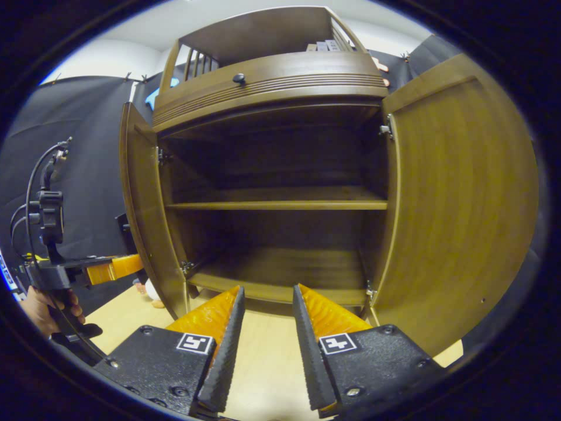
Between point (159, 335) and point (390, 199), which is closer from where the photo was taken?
point (159, 335)

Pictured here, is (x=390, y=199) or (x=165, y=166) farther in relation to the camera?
(x=165, y=166)

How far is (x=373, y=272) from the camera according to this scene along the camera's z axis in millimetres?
401

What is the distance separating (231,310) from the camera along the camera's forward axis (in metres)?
0.100

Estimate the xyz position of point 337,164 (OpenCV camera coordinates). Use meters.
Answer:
(0.196, -0.178, 0.606)

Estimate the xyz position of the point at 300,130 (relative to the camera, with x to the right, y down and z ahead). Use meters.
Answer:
(0.074, -0.316, 0.597)

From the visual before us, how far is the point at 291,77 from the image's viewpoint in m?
0.275

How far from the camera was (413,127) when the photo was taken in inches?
7.51

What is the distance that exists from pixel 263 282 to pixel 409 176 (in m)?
0.479

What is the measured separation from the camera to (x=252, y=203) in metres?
0.381

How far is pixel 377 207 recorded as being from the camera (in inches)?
12.67

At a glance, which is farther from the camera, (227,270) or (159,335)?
(227,270)

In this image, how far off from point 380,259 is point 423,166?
247 mm

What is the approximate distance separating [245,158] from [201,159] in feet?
0.534

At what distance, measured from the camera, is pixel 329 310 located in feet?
0.330

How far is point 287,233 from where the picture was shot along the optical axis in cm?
74.7

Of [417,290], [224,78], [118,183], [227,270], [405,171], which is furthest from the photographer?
[118,183]

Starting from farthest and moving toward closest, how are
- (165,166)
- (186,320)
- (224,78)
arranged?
(165,166)
(224,78)
(186,320)

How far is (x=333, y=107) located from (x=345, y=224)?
485 mm

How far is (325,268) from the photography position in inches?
22.60

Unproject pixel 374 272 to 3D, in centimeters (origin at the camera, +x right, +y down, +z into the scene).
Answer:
(22.9, 16.6, 39.1)

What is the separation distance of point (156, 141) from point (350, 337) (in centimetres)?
55.6

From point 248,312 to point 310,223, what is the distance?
427 mm
